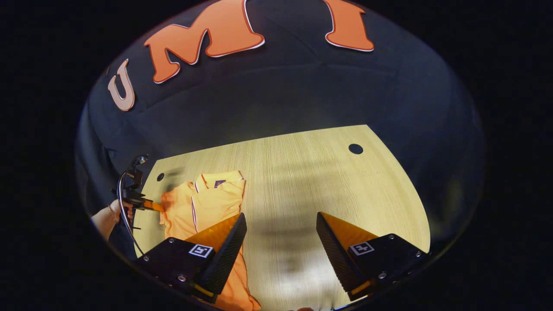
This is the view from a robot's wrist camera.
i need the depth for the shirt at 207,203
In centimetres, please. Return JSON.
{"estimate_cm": 36}
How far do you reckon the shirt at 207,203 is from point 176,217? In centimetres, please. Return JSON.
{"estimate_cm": 14}
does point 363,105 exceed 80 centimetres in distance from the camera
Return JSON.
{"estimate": false}
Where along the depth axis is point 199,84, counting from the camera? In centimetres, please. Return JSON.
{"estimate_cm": 30}
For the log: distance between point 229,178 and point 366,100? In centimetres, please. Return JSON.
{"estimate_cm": 55}
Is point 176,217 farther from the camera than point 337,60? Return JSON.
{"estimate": true}
